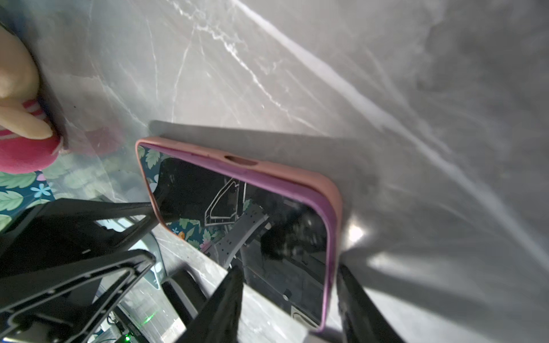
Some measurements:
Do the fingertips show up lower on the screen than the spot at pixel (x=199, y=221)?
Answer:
yes
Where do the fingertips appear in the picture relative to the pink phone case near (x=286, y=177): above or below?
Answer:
below
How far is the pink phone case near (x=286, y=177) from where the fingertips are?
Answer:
1.9 inches
